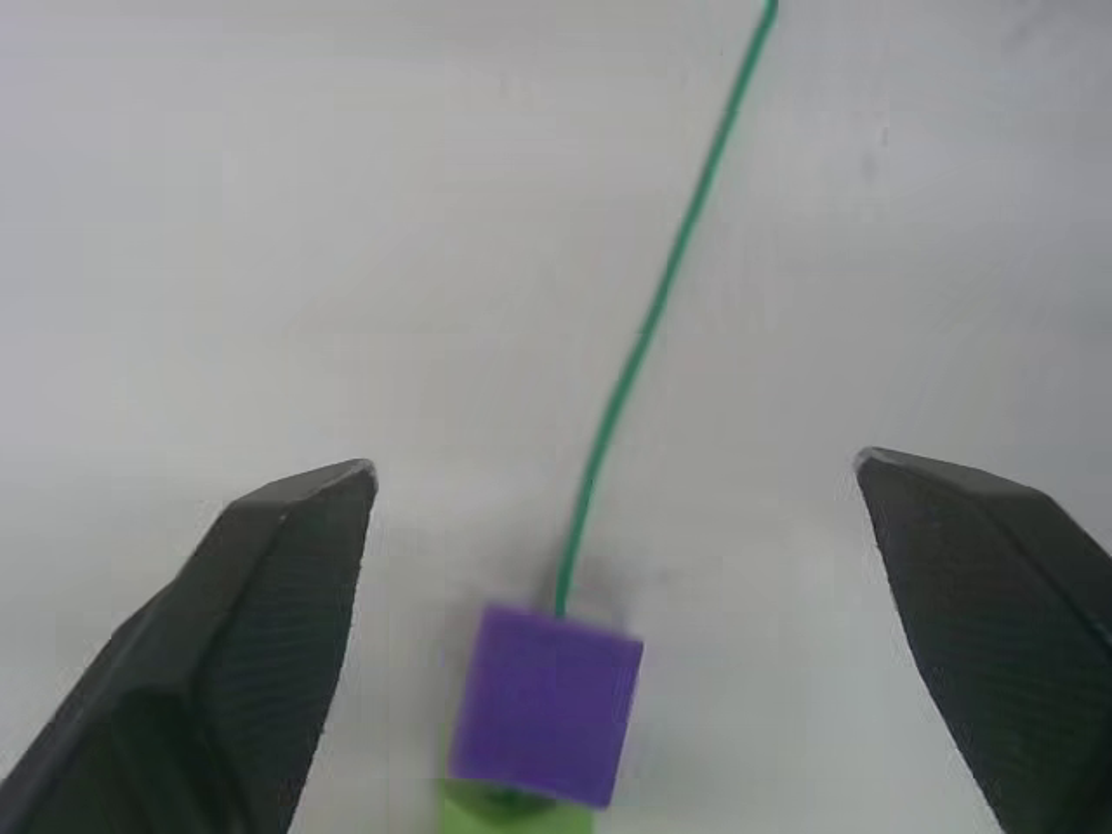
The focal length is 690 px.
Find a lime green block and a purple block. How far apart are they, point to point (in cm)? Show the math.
Lime green block: at (473, 808), depth ≈ 11.6 cm
Purple block: at (549, 681), depth ≈ 11.6 cm
Gap in the image plane ≈ 2.6 cm
Depth gap = 11.6 - 11.6 = 0.0 cm
Distance = √(gap in the image plane² + depth gap²) = √(2.6² + 0.0²) = 2.6 cm
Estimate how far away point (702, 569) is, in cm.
13.5
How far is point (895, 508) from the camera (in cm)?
8.9
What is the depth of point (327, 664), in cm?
7.4
